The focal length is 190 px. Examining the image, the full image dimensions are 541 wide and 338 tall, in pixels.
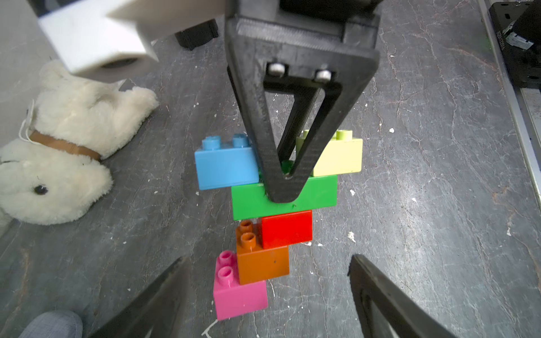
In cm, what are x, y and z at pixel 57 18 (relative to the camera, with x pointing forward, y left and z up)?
(7.4, 8.4, 5.3)

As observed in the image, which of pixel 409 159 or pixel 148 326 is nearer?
pixel 148 326

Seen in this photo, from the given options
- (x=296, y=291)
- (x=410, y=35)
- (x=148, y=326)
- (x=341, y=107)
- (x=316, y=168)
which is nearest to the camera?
(x=148, y=326)

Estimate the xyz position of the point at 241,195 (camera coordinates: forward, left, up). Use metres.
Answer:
(0.109, 0.016, -0.018)

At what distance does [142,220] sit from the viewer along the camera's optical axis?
10.76 inches

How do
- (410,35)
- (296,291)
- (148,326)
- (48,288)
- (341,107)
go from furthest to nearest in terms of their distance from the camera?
(410,35), (48,288), (296,291), (341,107), (148,326)

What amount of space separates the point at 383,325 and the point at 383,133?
0.857 ft

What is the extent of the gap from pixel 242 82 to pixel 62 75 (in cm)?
34.3

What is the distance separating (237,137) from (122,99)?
13.17 inches

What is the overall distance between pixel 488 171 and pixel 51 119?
57.4 cm

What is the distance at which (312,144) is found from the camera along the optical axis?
0.099 metres

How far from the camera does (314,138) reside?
0.098m

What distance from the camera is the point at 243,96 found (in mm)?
81

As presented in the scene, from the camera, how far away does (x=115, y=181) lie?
311 millimetres

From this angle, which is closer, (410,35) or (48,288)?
(48,288)

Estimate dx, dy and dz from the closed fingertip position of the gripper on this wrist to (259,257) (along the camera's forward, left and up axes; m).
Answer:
(0.024, 0.006, -0.006)

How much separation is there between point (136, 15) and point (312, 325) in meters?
0.268

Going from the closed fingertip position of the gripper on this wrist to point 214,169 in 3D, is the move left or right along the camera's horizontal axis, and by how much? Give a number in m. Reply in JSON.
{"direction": "left", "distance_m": 0.030}

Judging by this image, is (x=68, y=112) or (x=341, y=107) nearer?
(x=341, y=107)

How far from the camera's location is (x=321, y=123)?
0.311ft

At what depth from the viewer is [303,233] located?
4.86 inches

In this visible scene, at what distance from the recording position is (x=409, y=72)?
12.78 inches

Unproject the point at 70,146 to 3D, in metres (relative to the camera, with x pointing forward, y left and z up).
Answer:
(0.269, 0.283, 0.020)

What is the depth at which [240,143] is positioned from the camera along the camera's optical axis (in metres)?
0.105

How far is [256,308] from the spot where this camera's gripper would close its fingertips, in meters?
0.048

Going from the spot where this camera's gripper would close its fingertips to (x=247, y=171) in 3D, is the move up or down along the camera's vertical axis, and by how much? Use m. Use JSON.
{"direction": "up", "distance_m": 0.045}

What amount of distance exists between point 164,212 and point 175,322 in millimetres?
222
